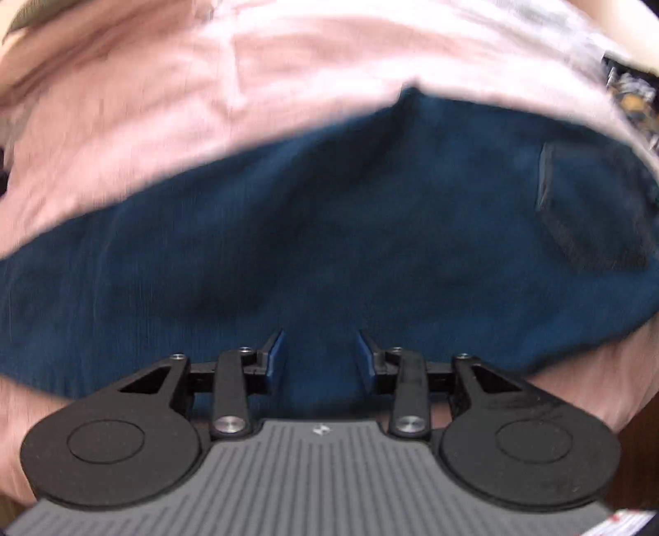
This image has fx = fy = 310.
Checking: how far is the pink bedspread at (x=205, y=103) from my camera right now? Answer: 281 mm
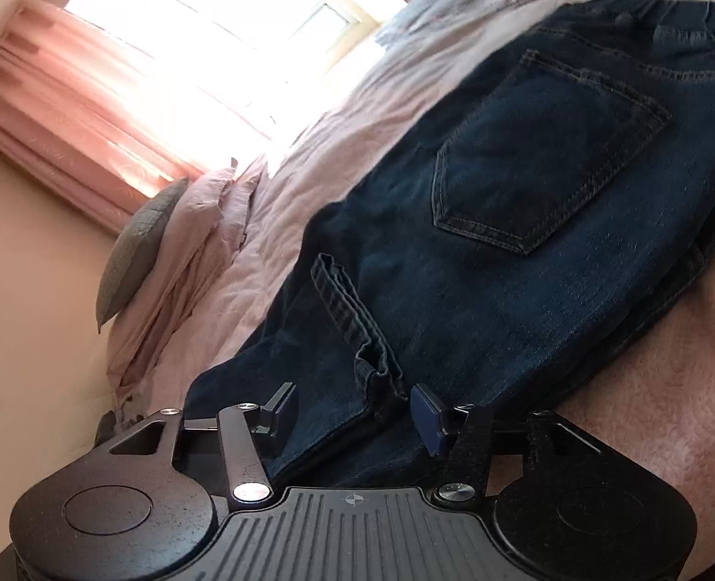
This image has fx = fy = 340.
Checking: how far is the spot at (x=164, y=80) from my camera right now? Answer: 1351 mm
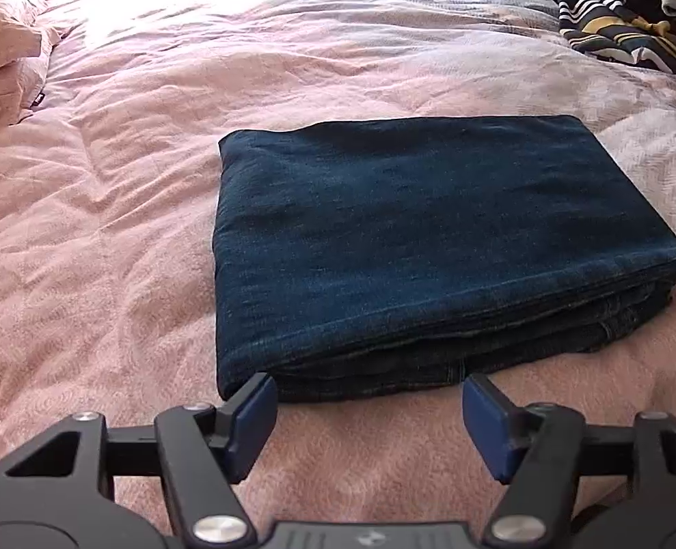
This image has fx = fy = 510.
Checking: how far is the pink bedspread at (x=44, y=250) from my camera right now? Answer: 370 mm
